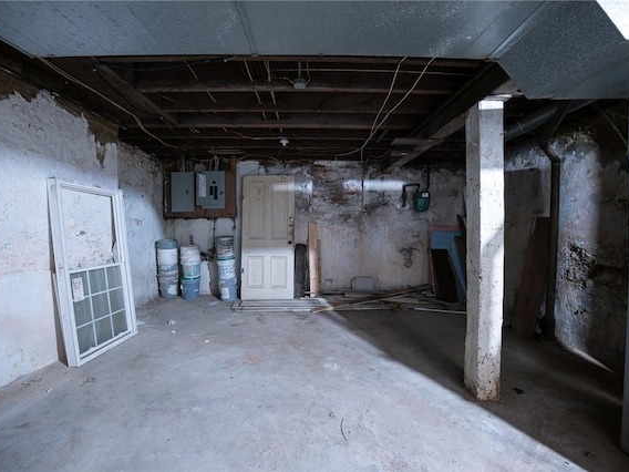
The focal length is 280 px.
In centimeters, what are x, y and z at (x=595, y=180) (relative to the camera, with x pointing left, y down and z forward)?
(-273, -55, 285)

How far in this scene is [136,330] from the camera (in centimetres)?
313

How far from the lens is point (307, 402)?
6.38ft

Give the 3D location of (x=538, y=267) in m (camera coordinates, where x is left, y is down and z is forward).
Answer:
(-2.57, 0.37, 3.33)

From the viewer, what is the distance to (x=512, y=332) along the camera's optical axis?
3.44m

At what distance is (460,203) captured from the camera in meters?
5.15

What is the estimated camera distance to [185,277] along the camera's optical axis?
4.45 meters

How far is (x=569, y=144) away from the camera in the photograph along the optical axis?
10.1 ft

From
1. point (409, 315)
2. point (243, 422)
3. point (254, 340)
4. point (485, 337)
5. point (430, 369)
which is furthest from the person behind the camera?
point (409, 315)

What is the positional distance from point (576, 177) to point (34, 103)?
17.0 ft

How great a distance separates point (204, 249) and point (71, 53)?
3.65 meters

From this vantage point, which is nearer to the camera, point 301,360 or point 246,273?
point 301,360

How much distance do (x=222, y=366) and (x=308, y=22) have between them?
2.52 m

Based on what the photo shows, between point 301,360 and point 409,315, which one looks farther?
point 409,315

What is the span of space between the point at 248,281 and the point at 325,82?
10.7ft

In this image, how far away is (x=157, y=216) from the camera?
4637 millimetres

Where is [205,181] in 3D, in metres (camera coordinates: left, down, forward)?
(1.87, -0.93, 4.68)

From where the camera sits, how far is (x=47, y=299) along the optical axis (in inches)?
91.8

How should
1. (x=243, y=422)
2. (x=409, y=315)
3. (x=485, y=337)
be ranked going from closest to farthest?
1. (x=243, y=422)
2. (x=485, y=337)
3. (x=409, y=315)

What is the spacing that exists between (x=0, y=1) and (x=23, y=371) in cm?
250

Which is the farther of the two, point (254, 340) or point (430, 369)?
point (254, 340)

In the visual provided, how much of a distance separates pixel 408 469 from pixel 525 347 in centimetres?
233

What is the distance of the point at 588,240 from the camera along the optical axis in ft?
9.51
